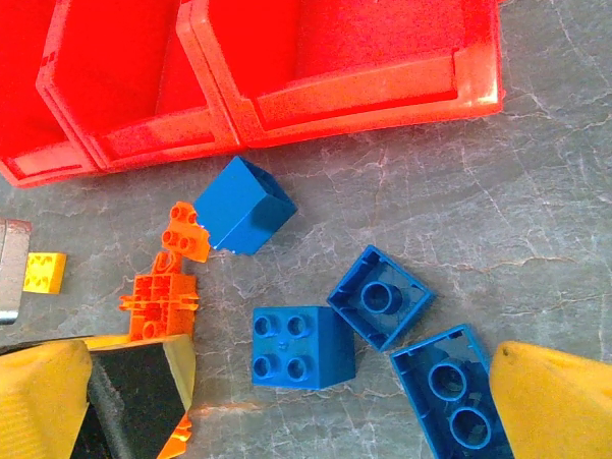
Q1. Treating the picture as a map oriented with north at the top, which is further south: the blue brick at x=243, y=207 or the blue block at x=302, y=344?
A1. the blue block

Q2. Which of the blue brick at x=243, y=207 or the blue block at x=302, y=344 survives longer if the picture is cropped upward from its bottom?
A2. the blue brick

